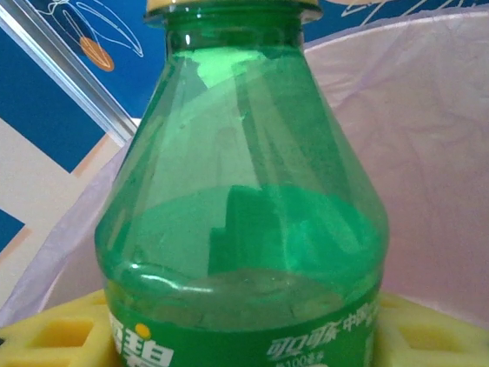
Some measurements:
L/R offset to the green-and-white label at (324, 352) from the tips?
Right 1.2 centimeters
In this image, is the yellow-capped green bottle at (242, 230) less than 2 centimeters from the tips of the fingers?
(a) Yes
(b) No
b
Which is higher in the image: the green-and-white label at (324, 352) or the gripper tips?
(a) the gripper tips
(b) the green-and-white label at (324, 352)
a
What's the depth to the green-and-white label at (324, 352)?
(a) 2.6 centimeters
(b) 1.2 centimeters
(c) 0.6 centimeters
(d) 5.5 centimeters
d
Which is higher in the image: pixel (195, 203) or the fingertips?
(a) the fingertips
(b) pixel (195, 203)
b
